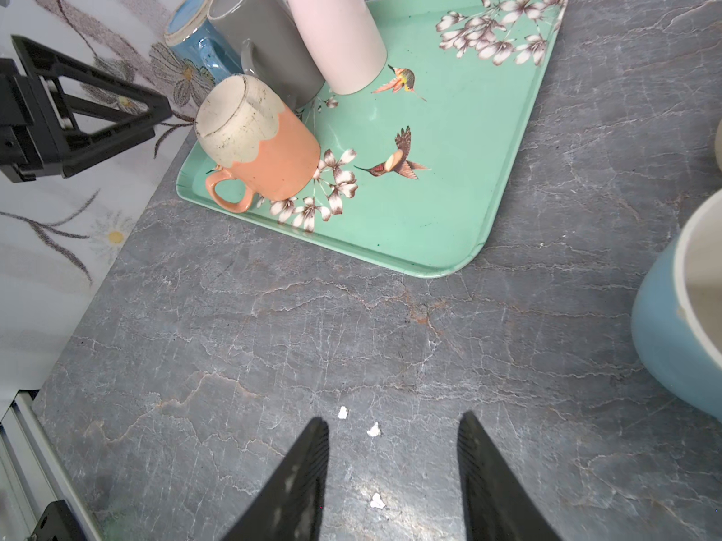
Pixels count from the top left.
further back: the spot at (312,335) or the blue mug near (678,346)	the spot at (312,335)
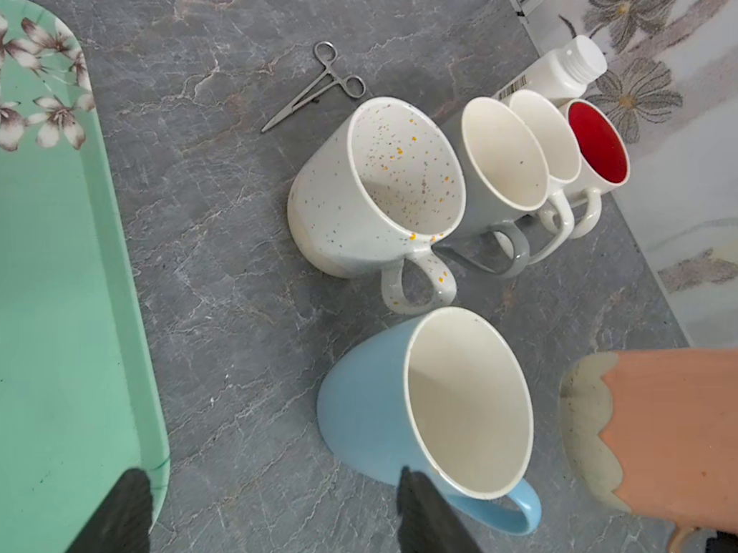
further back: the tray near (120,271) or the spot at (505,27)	the spot at (505,27)
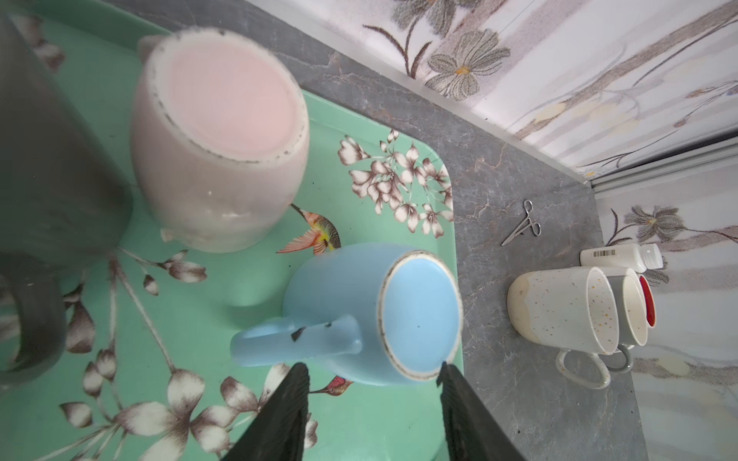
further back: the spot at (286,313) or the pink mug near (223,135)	the spot at (286,313)
